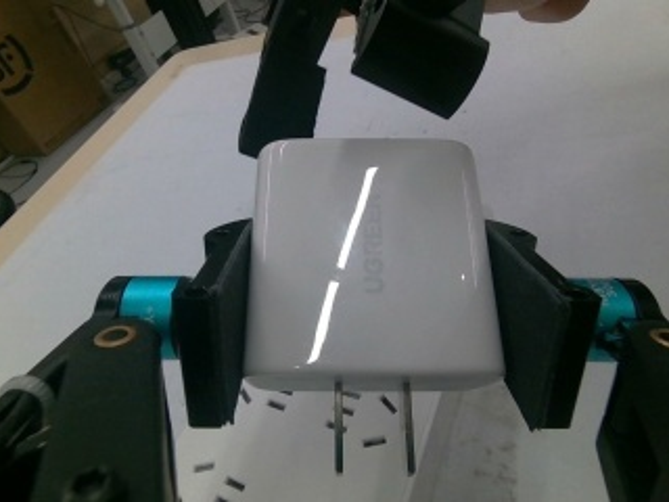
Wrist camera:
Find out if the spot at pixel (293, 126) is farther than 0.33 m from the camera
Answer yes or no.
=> no
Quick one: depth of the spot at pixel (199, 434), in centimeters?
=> Its depth is about 16.7 cm.
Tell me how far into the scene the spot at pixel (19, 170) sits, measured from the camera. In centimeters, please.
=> Around 208.6 cm.
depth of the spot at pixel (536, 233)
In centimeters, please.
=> It's about 23.1 cm away.
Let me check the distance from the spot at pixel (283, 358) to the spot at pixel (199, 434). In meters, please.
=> Just about 0.115 m.
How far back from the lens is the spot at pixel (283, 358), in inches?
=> Roughly 2.9 in from the viewpoint.
